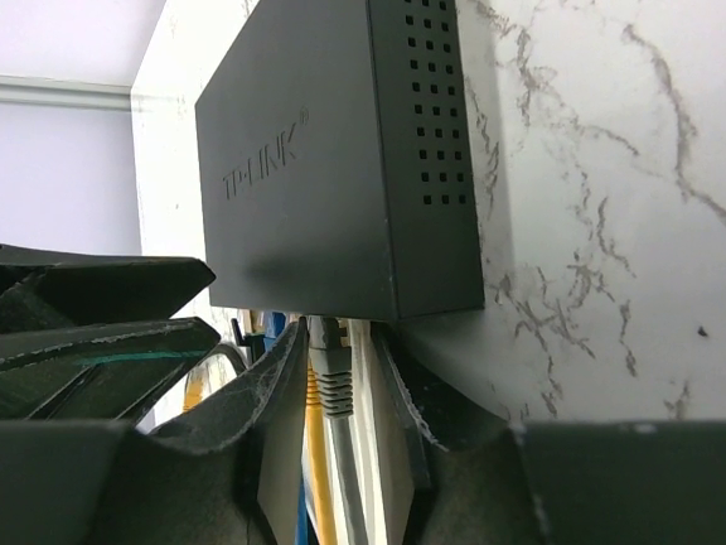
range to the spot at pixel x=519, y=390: 10.8 centimeters
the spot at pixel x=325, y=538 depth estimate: 15.5 centimeters
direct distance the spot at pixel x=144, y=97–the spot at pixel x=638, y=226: 58.8 centimeters
